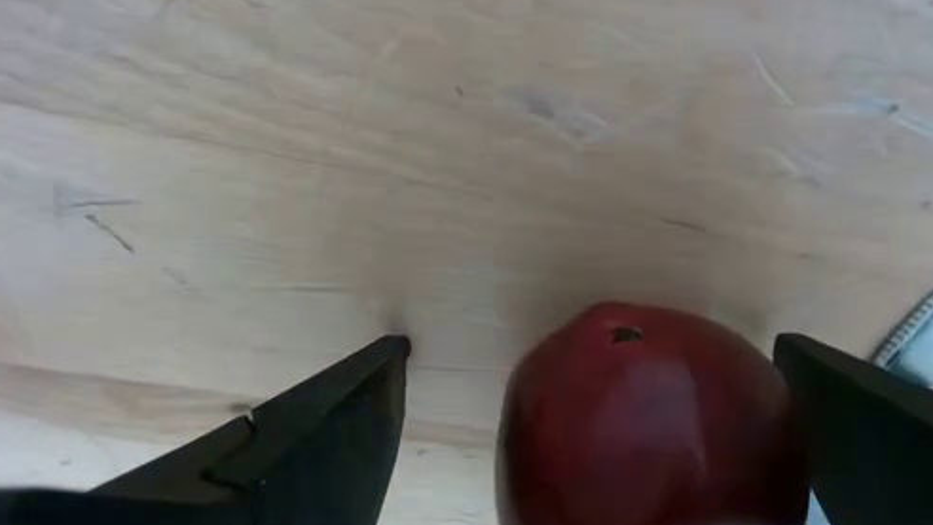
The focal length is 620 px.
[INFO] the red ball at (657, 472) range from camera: 0.083 meters
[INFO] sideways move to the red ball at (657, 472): Right: 0.007 meters
